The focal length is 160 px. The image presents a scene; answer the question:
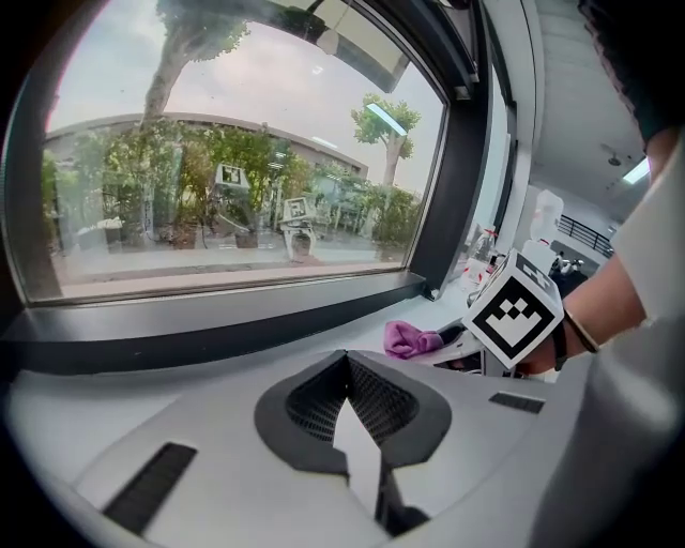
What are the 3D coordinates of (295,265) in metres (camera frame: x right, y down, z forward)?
(-0.085, -0.012, 0.279)

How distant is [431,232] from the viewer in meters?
0.42

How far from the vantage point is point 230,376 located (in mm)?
139

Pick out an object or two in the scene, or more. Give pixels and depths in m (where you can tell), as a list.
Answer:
- glass [215,161]
- cloth [408,339]: 0.209 m

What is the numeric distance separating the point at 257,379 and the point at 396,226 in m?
0.42

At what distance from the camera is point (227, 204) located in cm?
18.0

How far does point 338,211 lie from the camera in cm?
28.9

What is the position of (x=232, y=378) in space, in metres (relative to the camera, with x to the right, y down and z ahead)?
(-0.122, 0.116, 0.138)

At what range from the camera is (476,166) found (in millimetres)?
301

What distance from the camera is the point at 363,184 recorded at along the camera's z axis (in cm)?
29.6

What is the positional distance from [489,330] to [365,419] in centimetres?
11.9

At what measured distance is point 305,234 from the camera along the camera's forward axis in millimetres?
269

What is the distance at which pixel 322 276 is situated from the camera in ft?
0.99

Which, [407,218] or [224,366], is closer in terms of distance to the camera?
[224,366]

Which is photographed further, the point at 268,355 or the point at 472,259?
the point at 472,259

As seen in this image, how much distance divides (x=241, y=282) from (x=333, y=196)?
0.21 metres

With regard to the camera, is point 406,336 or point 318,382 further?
point 406,336

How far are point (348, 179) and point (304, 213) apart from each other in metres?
0.11
